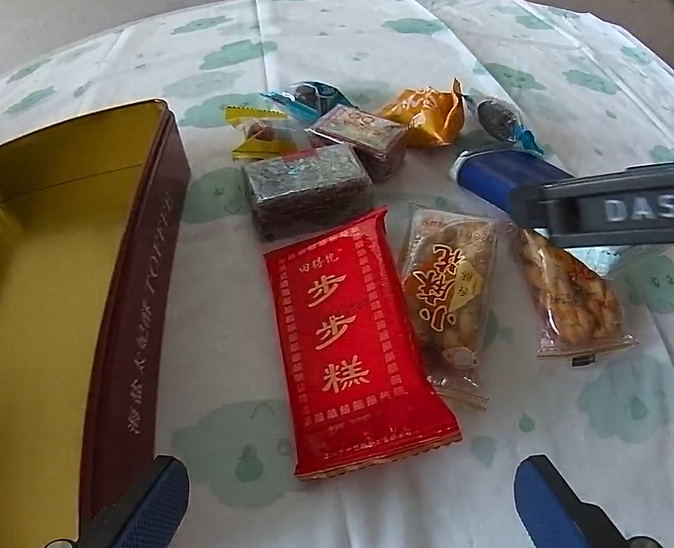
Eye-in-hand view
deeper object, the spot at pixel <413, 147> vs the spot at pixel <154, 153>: The spot at pixel <413, 147>
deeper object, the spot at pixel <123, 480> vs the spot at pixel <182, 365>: The spot at pixel <182, 365>
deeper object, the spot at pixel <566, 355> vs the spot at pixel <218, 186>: The spot at pixel <218, 186>
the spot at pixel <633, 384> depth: 167 mm
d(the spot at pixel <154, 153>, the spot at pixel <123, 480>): 146 mm
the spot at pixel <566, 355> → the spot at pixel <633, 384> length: 43 mm
